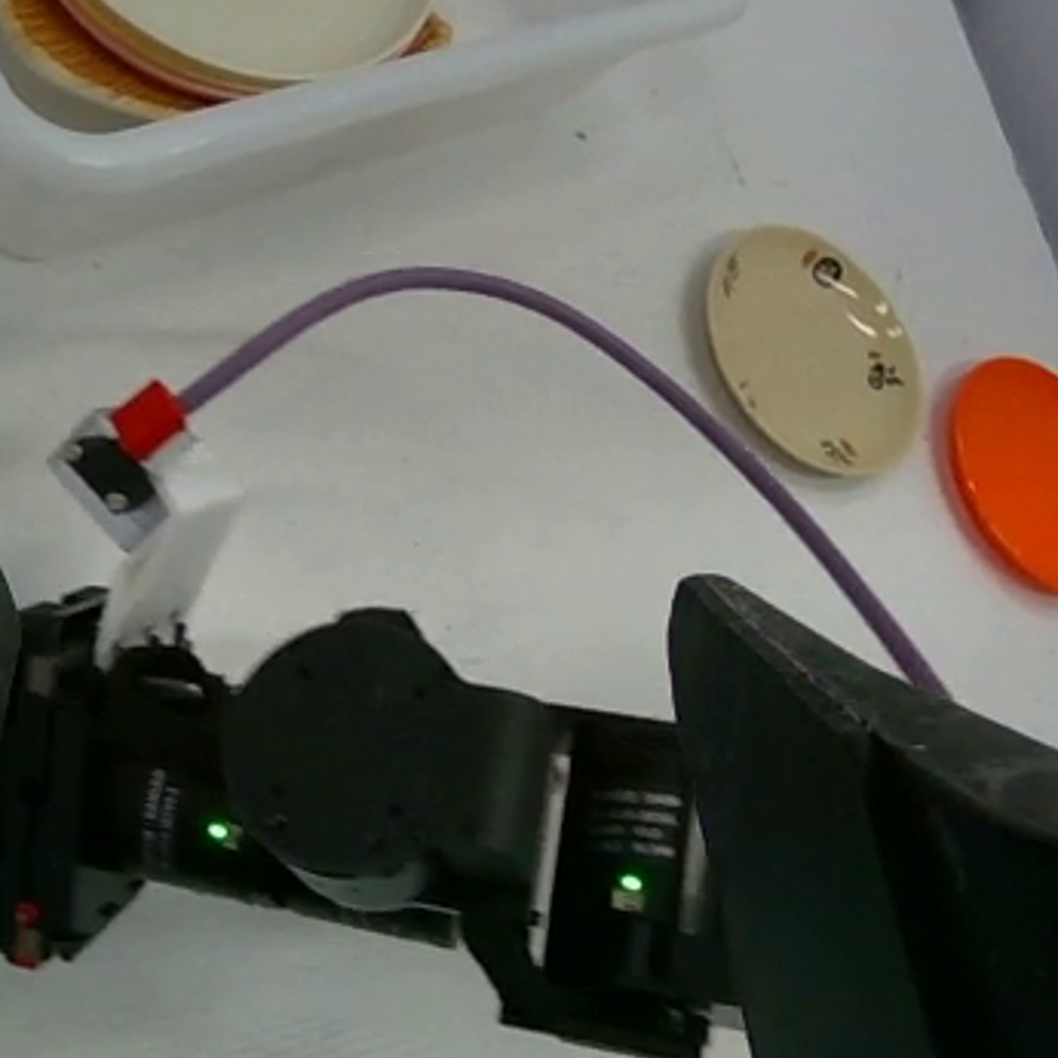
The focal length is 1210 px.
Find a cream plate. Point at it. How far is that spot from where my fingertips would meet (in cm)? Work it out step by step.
Where the fingertips would meet: at (335, 598), depth ≈ 14.9 cm
Cream plate: at (814, 351), depth ≈ 67.7 cm
Ahead = object depth - fingertip depth = 67.7 - 14.9 = 52.8 cm
Right of the fingertips ≈ 25.1 cm
Down from the fingertips ≈ -7.9 cm
Total distance = √(ahead² + right² + down²) = √(52.8² + 25.1² + (-7.9)²) = 59.0 cm
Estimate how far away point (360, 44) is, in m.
0.540
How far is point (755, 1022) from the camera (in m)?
0.116
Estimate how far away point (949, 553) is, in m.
0.671
